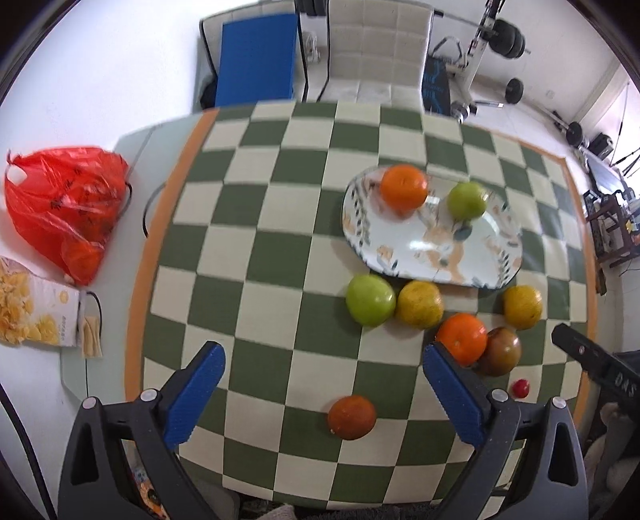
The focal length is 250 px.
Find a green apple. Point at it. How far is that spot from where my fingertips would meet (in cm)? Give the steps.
Where the fingertips would meet: at (321, 335), depth ≈ 13.1 cm
Green apple: at (370, 295), depth ≈ 25.3 cm
Forward = object depth − fingertip depth = 25.3 − 13.1 = 12.2 cm
Right of the fingertips ≈ 5.0 cm
Down from the fingertips ≈ -1.0 cm
Total distance = √(forward² + right² + down²) = √(12.2² + 5.0² + (-1.0)²) = 13.2 cm
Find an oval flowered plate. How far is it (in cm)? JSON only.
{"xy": [423, 246], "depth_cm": 30.0}
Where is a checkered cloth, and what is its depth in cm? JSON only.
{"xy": [256, 268], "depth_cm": 31.4}
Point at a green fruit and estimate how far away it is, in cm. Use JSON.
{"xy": [467, 199], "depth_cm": 25.9}
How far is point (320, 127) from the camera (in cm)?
36.5
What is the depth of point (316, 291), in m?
0.303
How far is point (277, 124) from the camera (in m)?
0.373
